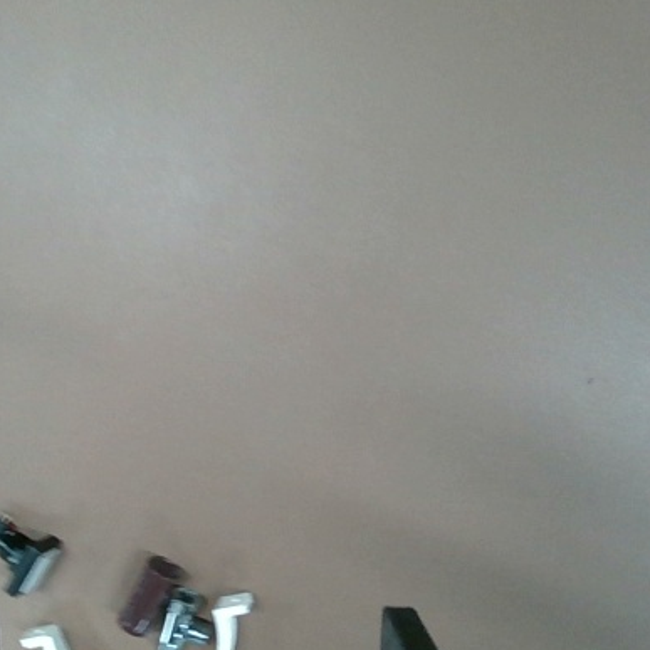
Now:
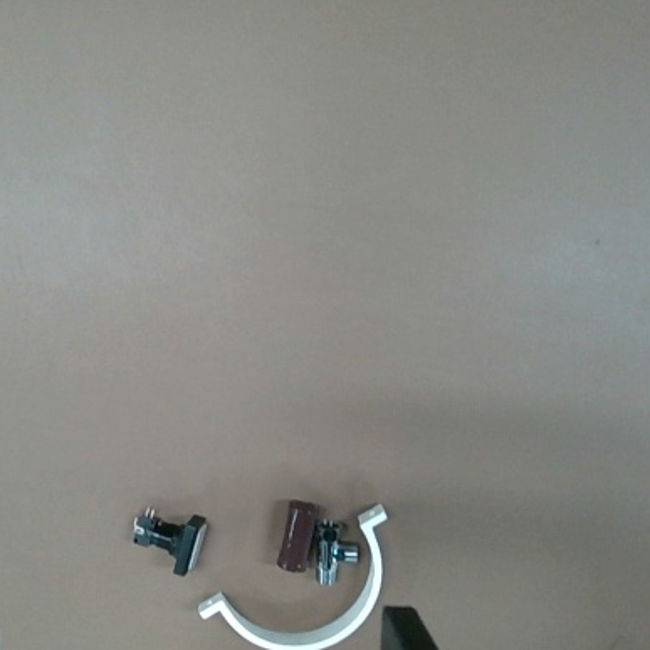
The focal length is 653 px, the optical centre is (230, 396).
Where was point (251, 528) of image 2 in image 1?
[105, 569]
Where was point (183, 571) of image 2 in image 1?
[16, 592]
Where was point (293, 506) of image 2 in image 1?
[152, 563]
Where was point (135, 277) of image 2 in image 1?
[54, 260]
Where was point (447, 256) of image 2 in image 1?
[408, 341]
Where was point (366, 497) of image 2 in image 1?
[238, 580]
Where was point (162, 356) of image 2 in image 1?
[60, 355]
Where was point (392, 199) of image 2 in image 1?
[363, 256]
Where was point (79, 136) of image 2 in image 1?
[36, 86]
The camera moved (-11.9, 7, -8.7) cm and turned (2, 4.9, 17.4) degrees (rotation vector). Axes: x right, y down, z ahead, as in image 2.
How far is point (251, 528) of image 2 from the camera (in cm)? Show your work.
In image 1: (105, 569)
Lens distortion: small
Corrected for the turn = (105, 569) rotated by (-2, -4.9, -17.4) degrees = (108, 635)
Shift in x = 108 - 251 = -143 px
Pixels from centre = 108 - 230 = -122 px
Depth = (focal length × move right - pixels from centre × move ahead) / shift = (653 × (-11.9) - (-122) × (-8.7)) / (-143) = (-7770.7 - 1061.4) / (-143) = -8832.1 / (-143) = 61.8 cm
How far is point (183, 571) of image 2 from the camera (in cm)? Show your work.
In image 1: (16, 592)
Lens distortion: small
Corrected for the turn = (16, 592) rotated by (-2, -4.9, -17.4) degrees = (26, 689)
Shift in x = 26 - 183 = -157 px
Pixels from centre = 26 - 230 = -204 px
Depth = (focal length × move right - pixels from centre × move ahead) / shift = (653 × (-11.9) - (-204) × (-8.7)) / (-157) = (-7770.7 - 1774.8) / (-157) = -9545.5 / (-157) = 60.8 cm
